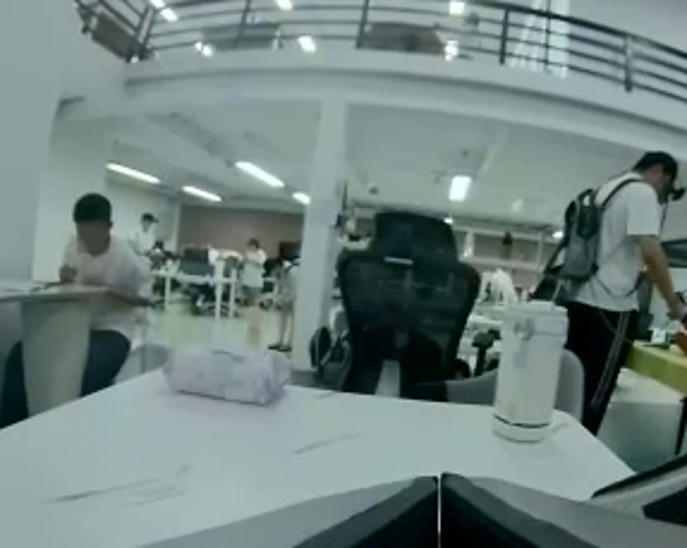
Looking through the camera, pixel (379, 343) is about 1.33 m away.
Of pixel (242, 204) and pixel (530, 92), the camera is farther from pixel (242, 204).
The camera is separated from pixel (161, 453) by 0.35 m.
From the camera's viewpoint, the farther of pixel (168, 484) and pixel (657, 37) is pixel (657, 37).
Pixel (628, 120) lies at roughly 2.58 m from the camera.
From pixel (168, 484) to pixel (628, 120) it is 3.93 m.
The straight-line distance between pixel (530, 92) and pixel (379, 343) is 2.77 m.
